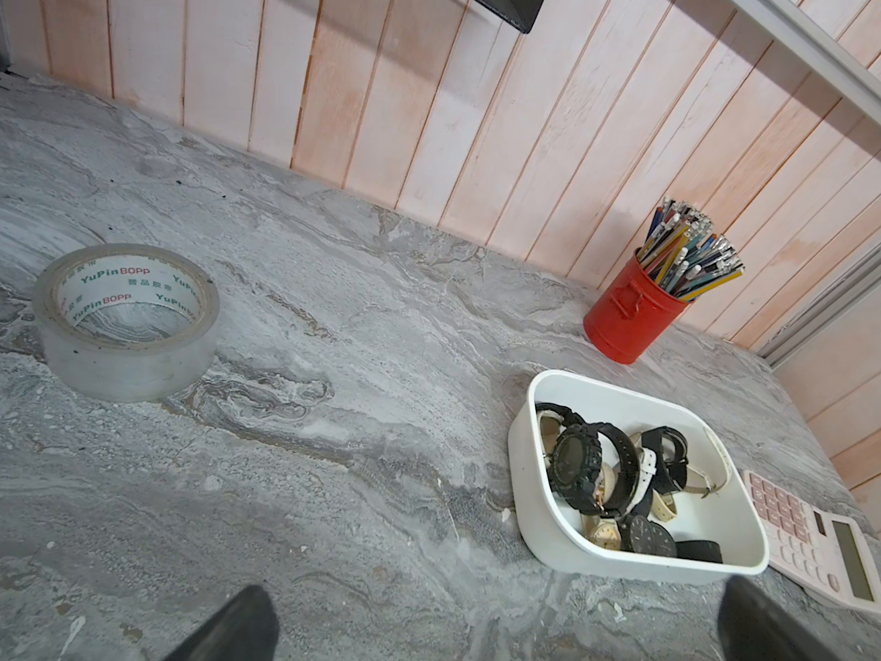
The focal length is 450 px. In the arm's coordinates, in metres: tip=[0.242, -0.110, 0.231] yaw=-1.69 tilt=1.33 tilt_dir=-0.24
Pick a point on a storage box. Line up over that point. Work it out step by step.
Storage box: pixel (561, 531)
Where the gripper would land: below the image
Gap right in the image ≈ 0.129 m
Gap up in the image ≈ 0.114 m
Image right, in the arm's axes = (cos(yaw), sin(yaw)) = (cos(-1.69), sin(-1.69)) = (-0.119, -0.993)
Image up, in the arm's axes = (-sin(yaw), cos(yaw)) = (0.993, -0.119)
Move = gap right * image right + gap up * image up = 0.129 * (-0.119, -0.993) + 0.114 * (0.993, -0.119) = (0.098, -0.142) m
Goal = tip + move = (0.242, -0.110) + (0.098, -0.142) = (0.340, -0.252) m
Length of the move = sqrt(0.098^2 + (-0.142)^2) = 0.173 m
Already lined up (within 0.02 m)? 0.173 >= 0.02, so no
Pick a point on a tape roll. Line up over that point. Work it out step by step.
Tape roll: pixel (124, 320)
Where the gripper would land: below the image
Gap right in the image ≈ -0.195 m
Gap up in the image ≈ 0.219 m
Image right, in the arm's axes = (cos(yaw), sin(yaw)) = (cos(-1.69), sin(-1.69)) = (-0.119, -0.993)
Image up, in the arm's axes = (-sin(yaw), cos(yaw)) = (0.993, -0.119)
Move = gap right * image right + gap up * image up = -0.195 * (-0.119, -0.993) + 0.219 * (0.993, -0.119) = (0.241, 0.168) m
Goal = tip + move = (0.242, -0.110) + (0.241, 0.168) = (0.483, 0.058) m
Length of the move = sqrt(0.241^2 + 0.168^2) = 0.294 m
Already lined up (within 0.02 m)? 0.294 >= 0.02, so no
